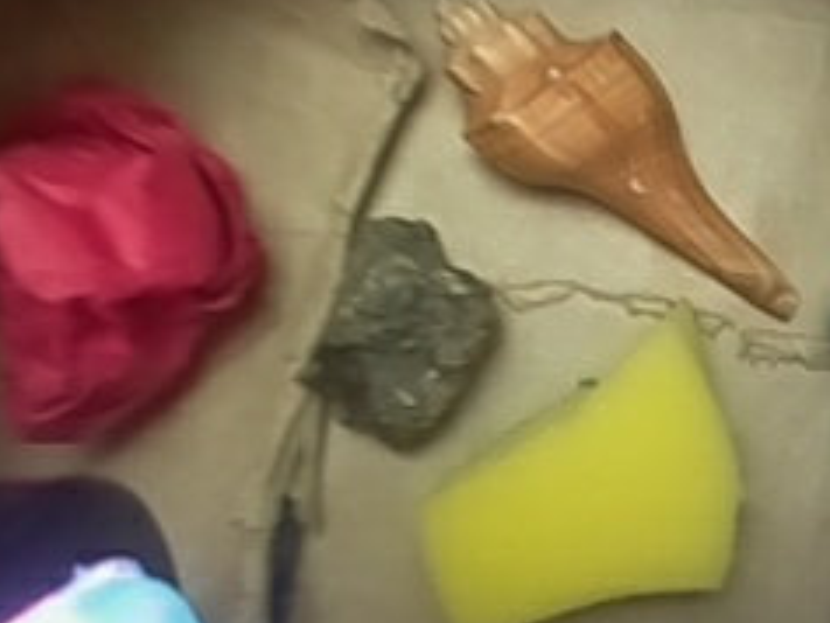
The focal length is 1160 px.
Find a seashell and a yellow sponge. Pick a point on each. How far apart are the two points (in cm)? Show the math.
Seashell: at (562, 113), depth ≈ 20.4 cm
Yellow sponge: at (604, 498), depth ≈ 19.0 cm
Difference across the image ≈ 6.4 cm
Depth difference = 20.4 − 19.0 = 1.4 cm
Total distance = √(difference across the image² + depth difference²) = √(6.4² + 1.4²) = 6.6 cm
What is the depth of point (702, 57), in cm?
23.3
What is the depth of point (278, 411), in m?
0.209
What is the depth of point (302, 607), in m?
0.212
